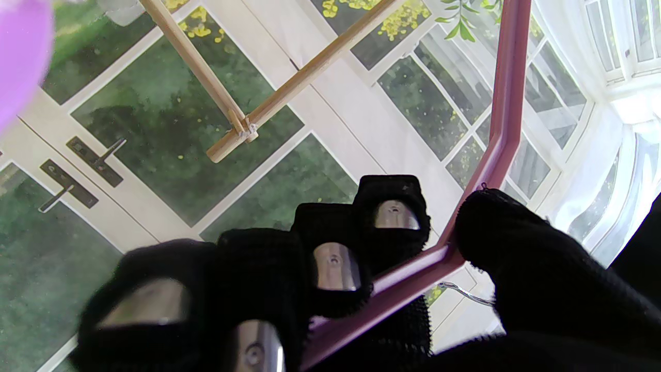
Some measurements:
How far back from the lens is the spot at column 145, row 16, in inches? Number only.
13.7

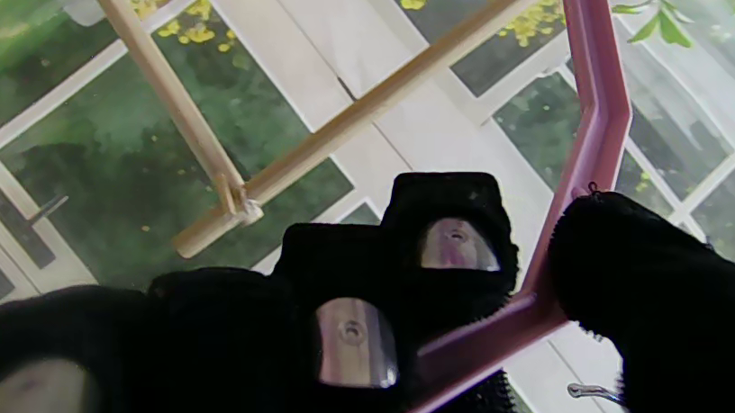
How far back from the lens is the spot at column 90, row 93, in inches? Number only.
14.8

